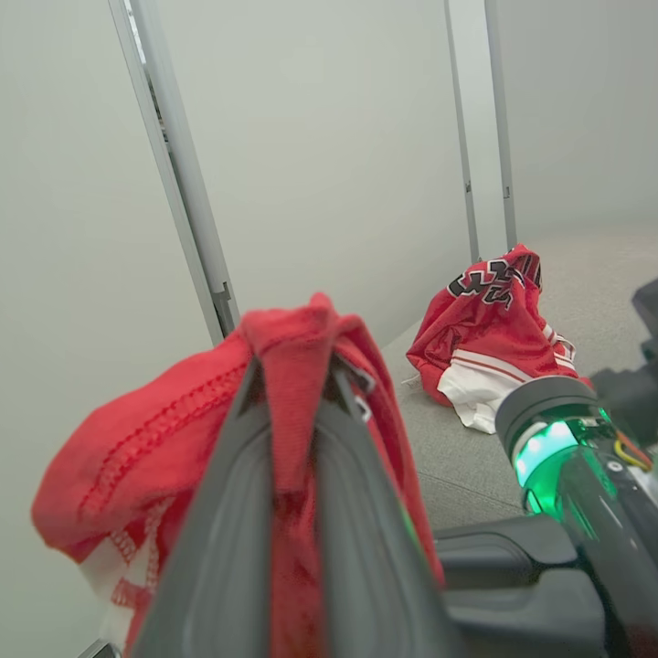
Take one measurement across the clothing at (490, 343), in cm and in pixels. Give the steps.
Physical size ≈ 15.0 cm
Edge pixels: (424, 388), (538, 312)
Apparent size = sqrt((538 - 424)^2 + (388 - 312)^2) = 137 px
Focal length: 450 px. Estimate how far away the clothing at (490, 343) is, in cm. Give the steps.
Depth = focal length * physical size / apparent size = 450 * 15.0 / 137 = 49.3 cm
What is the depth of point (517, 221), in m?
1.348
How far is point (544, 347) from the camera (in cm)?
46.0
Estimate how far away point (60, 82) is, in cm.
58.1
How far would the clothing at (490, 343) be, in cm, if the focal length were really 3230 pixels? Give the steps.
Depth = focal length * physical size / apparent size = 3230 * 15.0 / 137 = 353.6 cm
